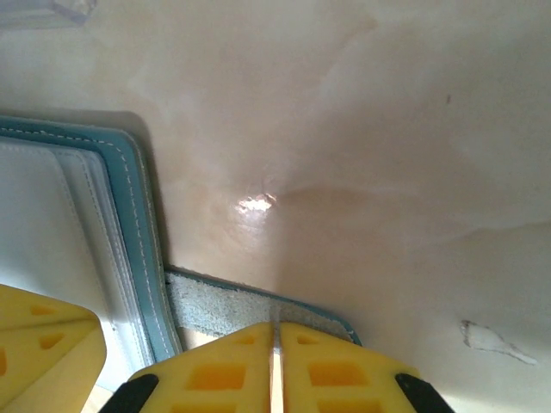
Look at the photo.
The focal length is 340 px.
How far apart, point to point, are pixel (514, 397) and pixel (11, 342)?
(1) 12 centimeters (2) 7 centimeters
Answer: (1)
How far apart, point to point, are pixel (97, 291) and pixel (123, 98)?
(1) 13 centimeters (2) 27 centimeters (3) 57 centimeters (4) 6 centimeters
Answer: (4)
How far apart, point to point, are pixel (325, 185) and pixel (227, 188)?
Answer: 2 centimeters
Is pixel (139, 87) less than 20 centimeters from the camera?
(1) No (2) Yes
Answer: (2)
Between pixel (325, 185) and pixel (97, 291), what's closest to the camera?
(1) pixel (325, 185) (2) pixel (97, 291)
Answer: (1)
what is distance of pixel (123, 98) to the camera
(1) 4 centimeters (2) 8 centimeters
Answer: (2)
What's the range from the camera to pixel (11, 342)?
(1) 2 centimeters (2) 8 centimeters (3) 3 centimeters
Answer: (2)
